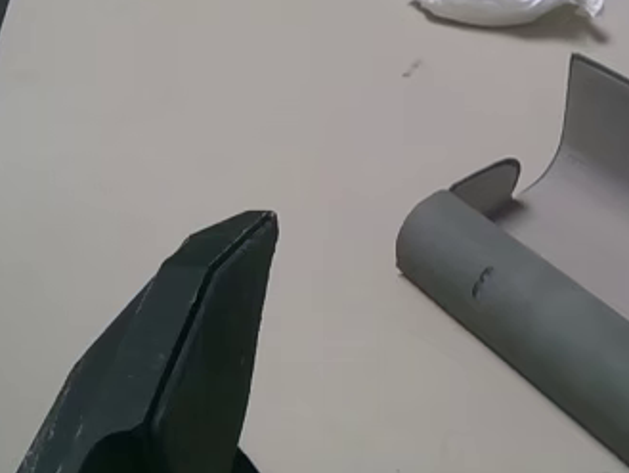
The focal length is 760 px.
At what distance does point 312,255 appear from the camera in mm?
255

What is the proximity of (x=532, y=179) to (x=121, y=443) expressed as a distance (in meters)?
0.231

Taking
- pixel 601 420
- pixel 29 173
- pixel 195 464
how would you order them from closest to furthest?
pixel 195 464, pixel 601 420, pixel 29 173

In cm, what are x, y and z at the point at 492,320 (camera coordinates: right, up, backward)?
(5.2, -2.4, -22.0)

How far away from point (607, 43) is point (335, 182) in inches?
6.65

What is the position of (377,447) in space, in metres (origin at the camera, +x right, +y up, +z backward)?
(0.017, -0.055, -0.205)

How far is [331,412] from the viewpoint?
0.213 meters

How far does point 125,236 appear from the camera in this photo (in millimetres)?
264

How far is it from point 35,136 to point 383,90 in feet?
0.463

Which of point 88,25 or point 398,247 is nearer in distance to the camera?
point 398,247

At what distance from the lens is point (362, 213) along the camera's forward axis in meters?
0.270

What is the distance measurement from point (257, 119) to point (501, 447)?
0.166 metres

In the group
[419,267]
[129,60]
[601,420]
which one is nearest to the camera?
[601,420]

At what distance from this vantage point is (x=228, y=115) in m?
0.312

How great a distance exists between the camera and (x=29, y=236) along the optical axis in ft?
0.865

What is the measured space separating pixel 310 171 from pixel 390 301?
0.069 meters

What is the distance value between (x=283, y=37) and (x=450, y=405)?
8.21 inches

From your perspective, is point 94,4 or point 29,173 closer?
point 29,173

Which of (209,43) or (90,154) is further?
(209,43)

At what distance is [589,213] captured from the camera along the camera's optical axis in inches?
10.47

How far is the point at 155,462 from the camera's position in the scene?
8.3 centimetres

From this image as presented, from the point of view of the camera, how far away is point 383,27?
1.192 ft

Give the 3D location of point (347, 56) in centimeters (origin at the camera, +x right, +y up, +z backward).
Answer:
(1.5, 8.3, -34.4)
